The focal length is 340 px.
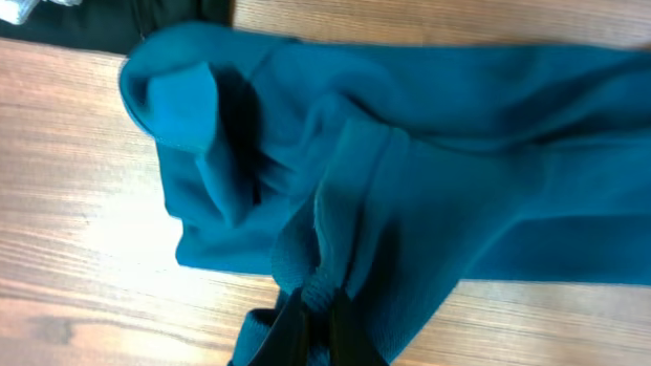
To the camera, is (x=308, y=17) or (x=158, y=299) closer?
(x=308, y=17)

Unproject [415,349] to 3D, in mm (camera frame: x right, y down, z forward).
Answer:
(98, 180, 367)

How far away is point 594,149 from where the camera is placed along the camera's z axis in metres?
0.255

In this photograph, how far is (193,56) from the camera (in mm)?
218

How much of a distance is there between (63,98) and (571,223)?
0.438m

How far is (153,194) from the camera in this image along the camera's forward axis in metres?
0.298

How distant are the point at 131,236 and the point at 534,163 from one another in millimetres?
352

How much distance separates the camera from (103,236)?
1.037 feet

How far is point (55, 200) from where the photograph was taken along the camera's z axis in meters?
0.302

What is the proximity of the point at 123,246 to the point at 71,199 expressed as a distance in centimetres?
6.1

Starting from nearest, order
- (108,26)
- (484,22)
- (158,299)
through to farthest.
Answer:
(108,26) < (484,22) < (158,299)

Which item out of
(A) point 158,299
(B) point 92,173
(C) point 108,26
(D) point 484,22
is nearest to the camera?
(C) point 108,26

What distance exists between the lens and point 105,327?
0.361 metres

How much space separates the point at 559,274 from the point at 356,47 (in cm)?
27.1

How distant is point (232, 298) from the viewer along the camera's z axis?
1.124 ft

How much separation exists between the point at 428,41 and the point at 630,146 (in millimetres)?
169

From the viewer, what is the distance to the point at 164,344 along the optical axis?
370 millimetres

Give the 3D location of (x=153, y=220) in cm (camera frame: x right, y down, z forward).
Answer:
(-15.7, 3.5, 30.9)

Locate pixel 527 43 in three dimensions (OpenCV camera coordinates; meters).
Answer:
(0.147, -0.101, 0.247)

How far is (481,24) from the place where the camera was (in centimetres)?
24.3

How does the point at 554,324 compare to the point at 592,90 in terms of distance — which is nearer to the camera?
the point at 592,90

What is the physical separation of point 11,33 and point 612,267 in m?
0.510

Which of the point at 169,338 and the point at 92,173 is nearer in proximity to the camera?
the point at 92,173
